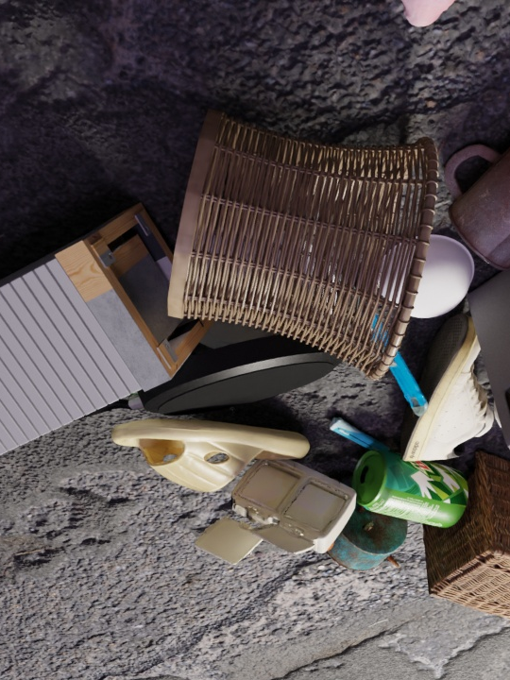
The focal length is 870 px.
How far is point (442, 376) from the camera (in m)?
1.009
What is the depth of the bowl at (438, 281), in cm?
95.3
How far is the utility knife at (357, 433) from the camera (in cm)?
114.5
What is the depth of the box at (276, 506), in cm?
107.8
